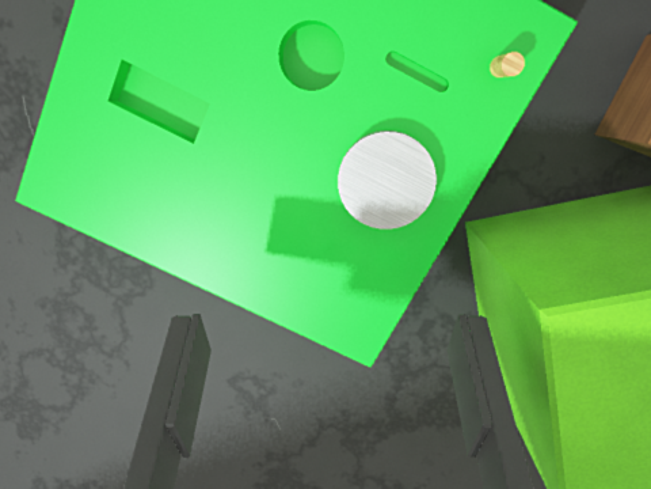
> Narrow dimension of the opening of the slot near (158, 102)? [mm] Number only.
13
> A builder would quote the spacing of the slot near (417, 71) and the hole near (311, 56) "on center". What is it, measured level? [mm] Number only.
30
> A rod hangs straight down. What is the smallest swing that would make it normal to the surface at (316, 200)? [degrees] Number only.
0
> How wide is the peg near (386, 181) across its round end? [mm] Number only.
28
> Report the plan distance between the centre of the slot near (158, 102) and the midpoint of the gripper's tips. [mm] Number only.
76
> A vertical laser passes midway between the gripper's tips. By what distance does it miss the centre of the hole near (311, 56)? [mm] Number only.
68
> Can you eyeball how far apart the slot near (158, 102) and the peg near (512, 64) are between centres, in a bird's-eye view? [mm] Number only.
99
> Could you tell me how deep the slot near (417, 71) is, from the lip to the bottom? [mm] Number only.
4
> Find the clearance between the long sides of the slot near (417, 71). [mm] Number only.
4
